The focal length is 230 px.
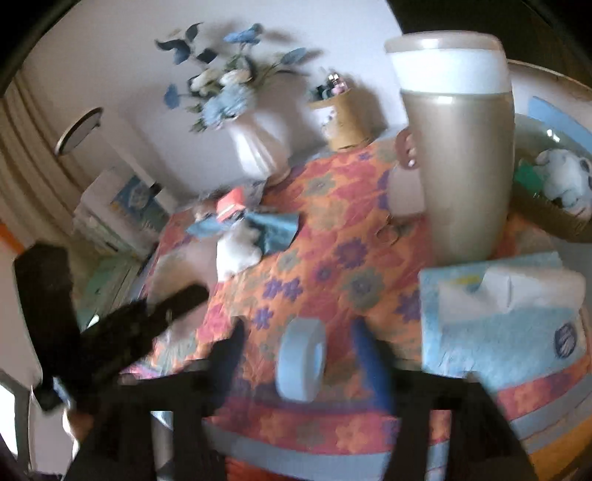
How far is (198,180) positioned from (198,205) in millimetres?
281

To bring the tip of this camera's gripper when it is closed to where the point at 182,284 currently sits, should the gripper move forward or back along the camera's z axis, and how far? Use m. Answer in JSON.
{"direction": "forward", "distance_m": 0.028}

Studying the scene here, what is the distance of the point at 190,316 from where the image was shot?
168mm

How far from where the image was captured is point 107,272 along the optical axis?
547mm

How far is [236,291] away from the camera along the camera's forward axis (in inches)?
11.96

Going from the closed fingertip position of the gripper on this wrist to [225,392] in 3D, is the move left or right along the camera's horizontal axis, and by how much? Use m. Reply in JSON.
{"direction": "left", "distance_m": 0.031}

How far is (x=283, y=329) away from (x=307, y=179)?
0.283 metres

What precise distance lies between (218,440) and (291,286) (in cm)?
19.7

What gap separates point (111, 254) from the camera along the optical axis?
570mm

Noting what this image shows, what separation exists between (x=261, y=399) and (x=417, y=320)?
0.534ft

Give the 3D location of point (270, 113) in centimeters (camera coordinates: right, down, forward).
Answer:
(-6.3, -33.6, 43.0)

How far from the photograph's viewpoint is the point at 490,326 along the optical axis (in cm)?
8.9

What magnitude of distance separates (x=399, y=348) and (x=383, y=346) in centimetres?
10.0

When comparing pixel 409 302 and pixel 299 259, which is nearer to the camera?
pixel 409 302

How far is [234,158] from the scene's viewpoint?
0.533m

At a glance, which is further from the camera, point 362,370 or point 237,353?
point 362,370

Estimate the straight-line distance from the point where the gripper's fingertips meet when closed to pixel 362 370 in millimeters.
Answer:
87

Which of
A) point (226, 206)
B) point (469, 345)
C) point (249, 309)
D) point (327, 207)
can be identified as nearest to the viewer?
point (469, 345)

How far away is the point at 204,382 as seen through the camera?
0.070 meters

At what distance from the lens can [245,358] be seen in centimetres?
23.1

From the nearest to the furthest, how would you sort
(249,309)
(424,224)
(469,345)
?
(469,345), (424,224), (249,309)

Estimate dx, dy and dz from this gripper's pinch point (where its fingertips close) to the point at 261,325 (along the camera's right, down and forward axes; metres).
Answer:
(-0.042, 0.034, 0.120)

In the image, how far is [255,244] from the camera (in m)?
0.335

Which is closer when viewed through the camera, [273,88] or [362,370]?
[362,370]

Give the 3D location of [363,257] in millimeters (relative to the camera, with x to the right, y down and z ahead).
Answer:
(71, -6, 244)

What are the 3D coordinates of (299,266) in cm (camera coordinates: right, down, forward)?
(0.2, 0.5, 27.9)

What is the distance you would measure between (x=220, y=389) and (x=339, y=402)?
0.128 meters
